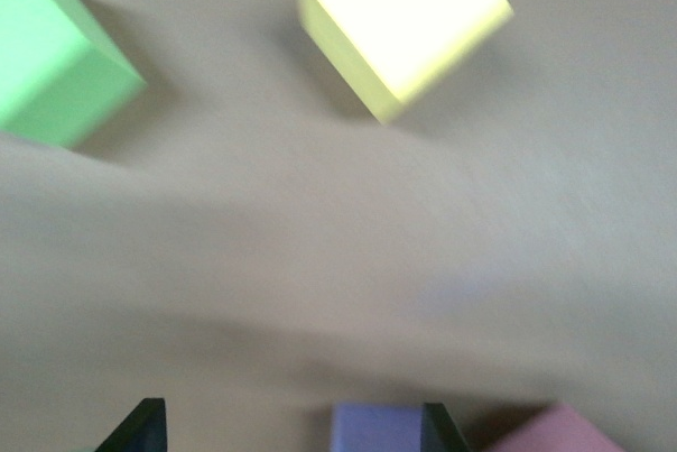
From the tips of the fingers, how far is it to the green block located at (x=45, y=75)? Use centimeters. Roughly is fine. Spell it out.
eighteen centimetres

